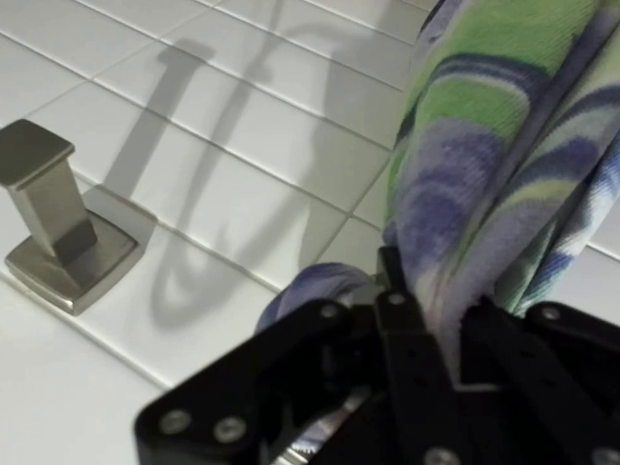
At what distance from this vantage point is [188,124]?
0.349 m

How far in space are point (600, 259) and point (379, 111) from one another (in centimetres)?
19.8

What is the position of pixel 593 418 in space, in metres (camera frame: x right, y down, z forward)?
(0.046, 0.030, 0.075)

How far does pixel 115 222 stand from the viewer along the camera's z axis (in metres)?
0.288

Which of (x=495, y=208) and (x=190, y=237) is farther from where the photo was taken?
(x=190, y=237)

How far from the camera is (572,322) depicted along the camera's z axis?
0.114 metres

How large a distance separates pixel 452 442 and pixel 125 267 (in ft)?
0.760

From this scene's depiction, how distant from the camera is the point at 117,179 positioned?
309 millimetres

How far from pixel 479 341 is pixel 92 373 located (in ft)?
0.648

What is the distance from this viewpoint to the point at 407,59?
44.1 cm

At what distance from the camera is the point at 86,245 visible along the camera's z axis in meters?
0.256

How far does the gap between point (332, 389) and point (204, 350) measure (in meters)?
0.139

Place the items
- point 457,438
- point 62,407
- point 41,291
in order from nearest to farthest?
point 457,438, point 62,407, point 41,291

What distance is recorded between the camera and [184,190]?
310mm

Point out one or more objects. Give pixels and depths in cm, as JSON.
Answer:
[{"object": "towel", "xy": [458, 174], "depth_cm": 12.6}, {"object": "square metal hook", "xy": [49, 206], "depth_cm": 21.5}]

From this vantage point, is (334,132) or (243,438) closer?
(243,438)

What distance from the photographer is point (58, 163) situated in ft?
0.658

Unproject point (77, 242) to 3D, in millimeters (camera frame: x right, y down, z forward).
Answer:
(-120, 5, 250)
